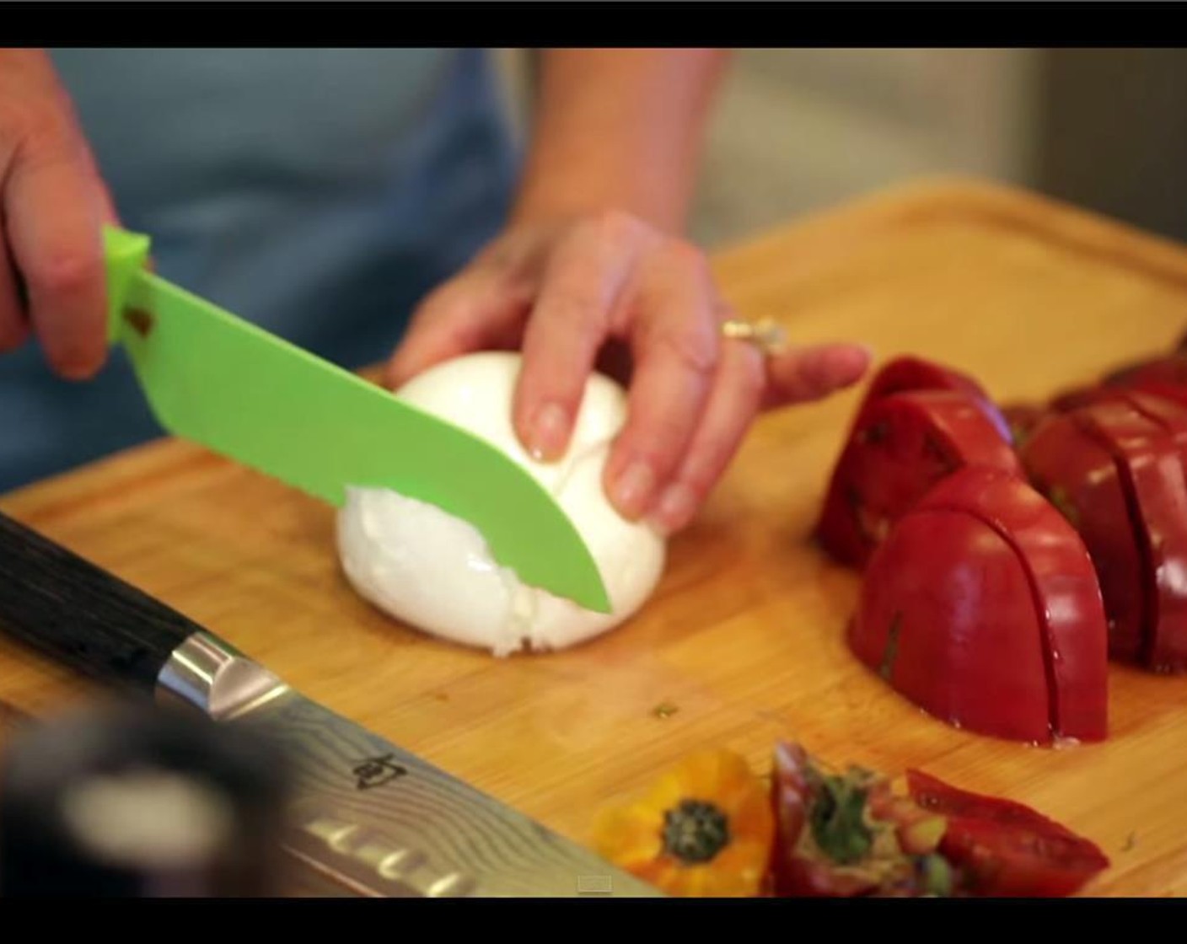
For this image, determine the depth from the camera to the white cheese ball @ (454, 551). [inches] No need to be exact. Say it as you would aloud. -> thirty-two inches
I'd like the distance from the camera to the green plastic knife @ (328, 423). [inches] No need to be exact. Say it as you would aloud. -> thirty-two inches
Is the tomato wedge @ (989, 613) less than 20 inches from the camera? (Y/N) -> N
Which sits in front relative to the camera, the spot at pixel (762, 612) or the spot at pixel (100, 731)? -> the spot at pixel (100, 731)
